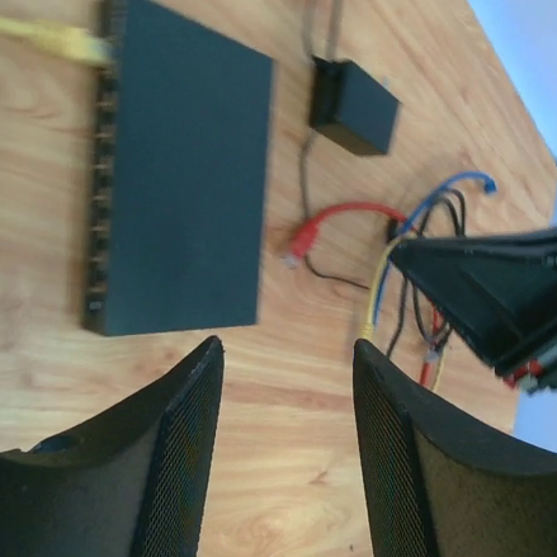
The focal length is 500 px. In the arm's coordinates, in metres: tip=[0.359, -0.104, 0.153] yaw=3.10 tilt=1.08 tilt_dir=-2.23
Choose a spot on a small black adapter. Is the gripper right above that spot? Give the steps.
Small black adapter: pixel (353, 111)
Spot straight below the gripper: (102, 318)
Error right in the image: about 0.178 m
Error up in the image: about 0.129 m
Image right, in the arm's axes = (cos(yaw), sin(yaw)) = (cos(3.10), sin(3.10)) = (-0.999, 0.042)
Image up, in the arm's axes = (-sin(yaw), cos(yaw)) = (-0.042, -0.999)
Move = error right * image right + error up * image up = 0.178 * (-0.999, 0.042) + 0.129 * (-0.042, -0.999) = (-0.183, -0.121) m
Goal = tip + move = (0.359, -0.104) + (-0.183, -0.121) = (0.176, -0.225) m
Length of the move = sqrt((-0.183)^2 + (-0.121)^2) = 0.219 m
Lined up (within 0.02 m)? 0.219 >= 0.02, so no
